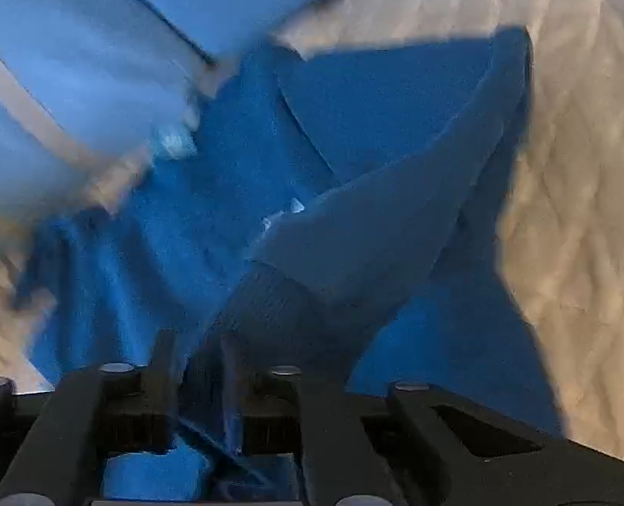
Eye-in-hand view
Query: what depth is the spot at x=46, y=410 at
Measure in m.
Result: Close to 0.077 m.
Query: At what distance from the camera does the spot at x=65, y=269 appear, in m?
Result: Roughly 0.593 m from the viewpoint.
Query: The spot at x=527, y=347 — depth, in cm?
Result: It's 26.2 cm away.
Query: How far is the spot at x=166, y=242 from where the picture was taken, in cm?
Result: About 51.5 cm.
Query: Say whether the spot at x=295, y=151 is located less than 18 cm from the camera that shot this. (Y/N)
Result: N
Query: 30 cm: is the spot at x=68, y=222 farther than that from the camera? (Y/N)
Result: Y
